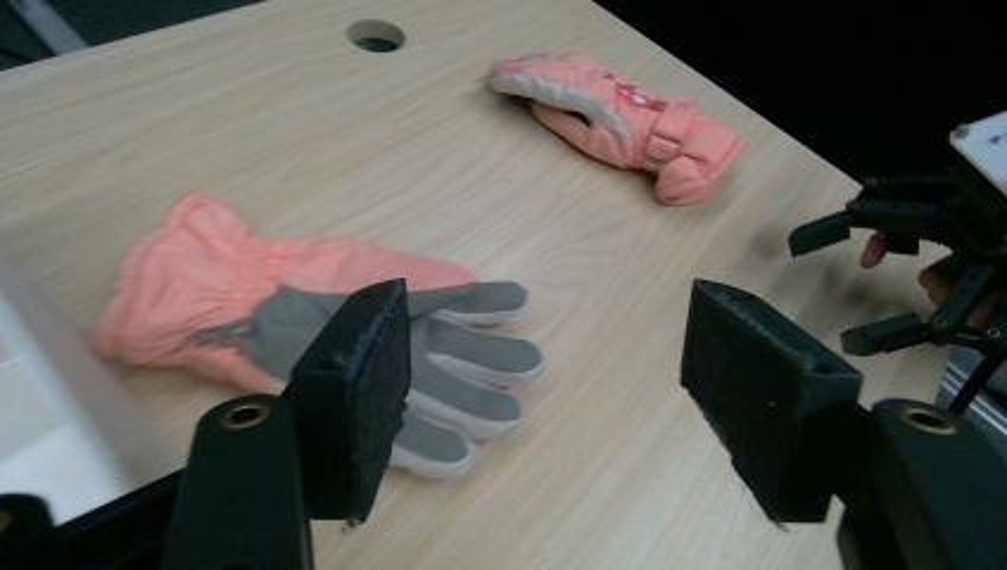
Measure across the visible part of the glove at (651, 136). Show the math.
Physical size ≈ 17.8 cm
Edge pixels: (528, 56), (719, 180)
Size in the image = √((719 - 528)² + (180 - 56)²) = 228 px
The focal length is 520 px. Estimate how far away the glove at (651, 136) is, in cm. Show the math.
Depth = focal length × physical size / size in the image = 520 × 17.8 / 228 = 40.6 cm
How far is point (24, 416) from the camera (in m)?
0.234
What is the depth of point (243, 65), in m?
0.392
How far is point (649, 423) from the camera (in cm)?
30.4
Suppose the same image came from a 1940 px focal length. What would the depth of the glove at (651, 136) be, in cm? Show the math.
Depth = focal length × physical size / size in the image = 1940 × 17.8 / 228 = 151.5 cm
